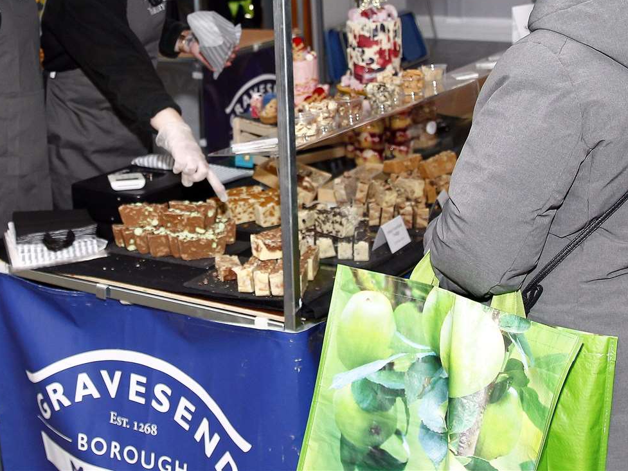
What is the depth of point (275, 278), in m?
2.096
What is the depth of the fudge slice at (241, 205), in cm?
256.1
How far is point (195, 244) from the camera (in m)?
2.371
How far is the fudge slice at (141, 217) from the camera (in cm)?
245.3
